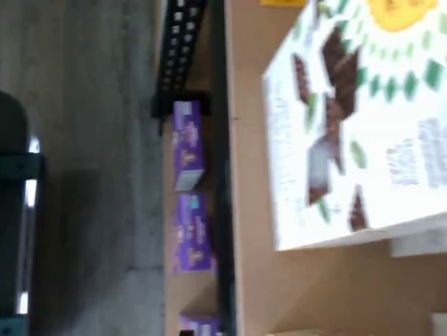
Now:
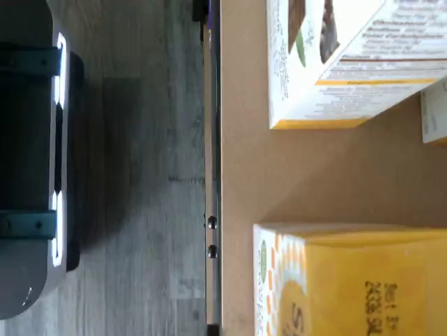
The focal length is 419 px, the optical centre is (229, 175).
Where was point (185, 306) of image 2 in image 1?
out of view
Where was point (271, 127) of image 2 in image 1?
[279, 250]
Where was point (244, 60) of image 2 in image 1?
[255, 196]
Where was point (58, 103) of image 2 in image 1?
[30, 202]
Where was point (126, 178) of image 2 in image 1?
[82, 269]
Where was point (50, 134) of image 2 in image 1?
[22, 234]
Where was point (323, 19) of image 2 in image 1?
[355, 206]
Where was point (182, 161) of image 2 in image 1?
[140, 250]
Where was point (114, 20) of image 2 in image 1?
[75, 116]
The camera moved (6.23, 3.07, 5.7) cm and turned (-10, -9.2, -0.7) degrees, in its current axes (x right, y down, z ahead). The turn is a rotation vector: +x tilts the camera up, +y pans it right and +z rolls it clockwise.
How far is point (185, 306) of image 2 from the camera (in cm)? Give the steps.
Match in image 1: out of view, so can't triangulate
Depth by eye ≈ 97.6 cm
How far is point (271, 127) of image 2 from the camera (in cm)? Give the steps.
Match in image 1: (279, 250)
Lens distortion: small
With the camera's turn undone = (279, 250) rotated by (10, 9.2, 0.7) degrees = (347, 178)
Disparity in x = 347 - 271 = 76 px
Pixels from centre = 347 - 229 = 118 px
Depth = (focal length × move right - pixels from centre × move ahead) / disparity = (419 × 6.23 - 118 × 5.7) / 76 = (2610.37 - 672.6) / 76 = 1937.77 / 76 = 25.5 cm
